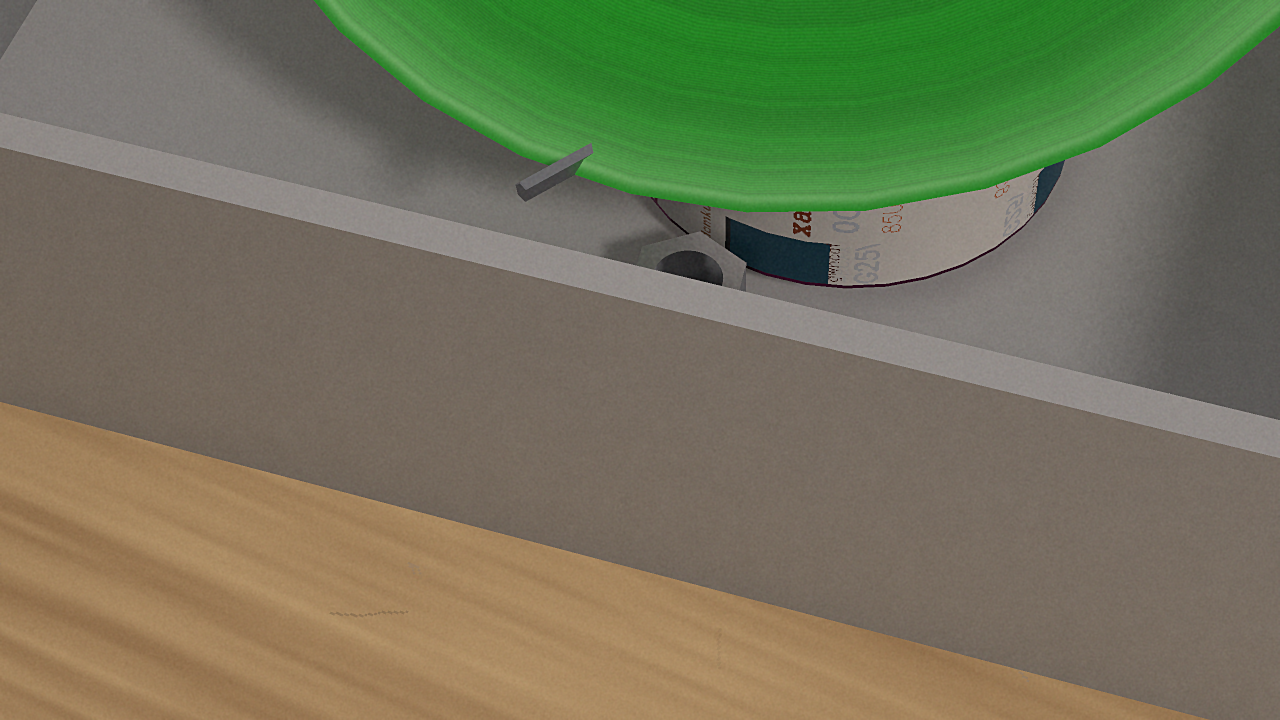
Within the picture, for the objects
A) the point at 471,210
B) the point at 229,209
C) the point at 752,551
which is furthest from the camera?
the point at 471,210

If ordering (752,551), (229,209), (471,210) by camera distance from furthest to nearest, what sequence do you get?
(471,210) → (752,551) → (229,209)

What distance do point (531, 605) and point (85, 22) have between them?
16.4 centimetres

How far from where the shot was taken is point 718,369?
1.429ft

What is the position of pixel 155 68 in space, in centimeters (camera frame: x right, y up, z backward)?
(-9.5, 5.7, -55.7)

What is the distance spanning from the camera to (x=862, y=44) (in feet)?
1.635

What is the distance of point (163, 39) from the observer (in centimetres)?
56.2

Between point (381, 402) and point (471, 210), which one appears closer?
point (381, 402)

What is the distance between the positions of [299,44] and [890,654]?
6.97 inches

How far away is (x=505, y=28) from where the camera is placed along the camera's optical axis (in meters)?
0.501

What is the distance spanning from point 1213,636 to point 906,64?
0.373ft

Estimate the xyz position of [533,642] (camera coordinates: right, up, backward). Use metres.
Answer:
(-0.018, -0.048, -0.480)

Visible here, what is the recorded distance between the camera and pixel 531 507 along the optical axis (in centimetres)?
48.4

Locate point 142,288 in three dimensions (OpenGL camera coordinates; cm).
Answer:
(-8.2, 1.2, -46.9)

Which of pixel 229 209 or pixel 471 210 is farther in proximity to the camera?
pixel 471 210

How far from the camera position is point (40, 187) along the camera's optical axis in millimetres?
455

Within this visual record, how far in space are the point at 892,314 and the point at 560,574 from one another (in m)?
0.080

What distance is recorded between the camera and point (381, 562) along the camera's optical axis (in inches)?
19.31

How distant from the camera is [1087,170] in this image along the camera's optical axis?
537 mm

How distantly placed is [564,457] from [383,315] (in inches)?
1.57

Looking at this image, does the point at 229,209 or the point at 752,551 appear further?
the point at 752,551

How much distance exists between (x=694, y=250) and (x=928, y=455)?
0.302ft

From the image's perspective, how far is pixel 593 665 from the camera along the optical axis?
1.566 ft
